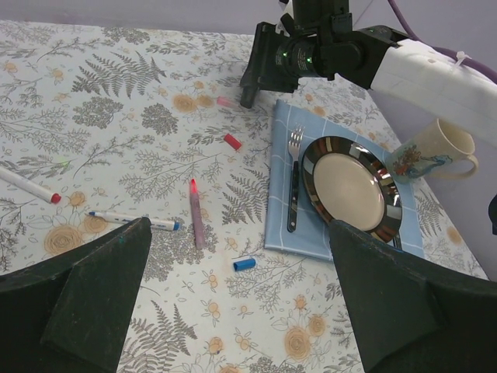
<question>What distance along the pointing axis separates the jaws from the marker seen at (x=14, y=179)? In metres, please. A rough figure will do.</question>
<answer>0.15</answer>
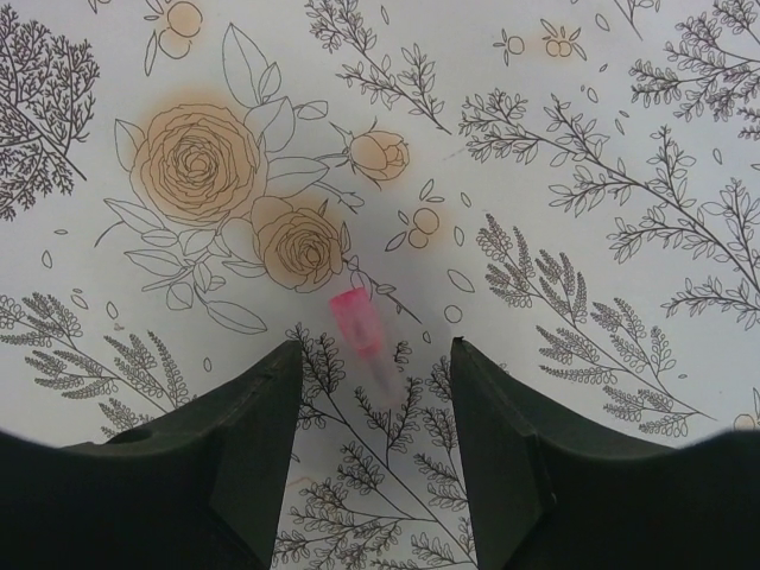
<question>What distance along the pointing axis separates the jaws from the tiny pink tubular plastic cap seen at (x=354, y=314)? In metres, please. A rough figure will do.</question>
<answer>0.01</answer>
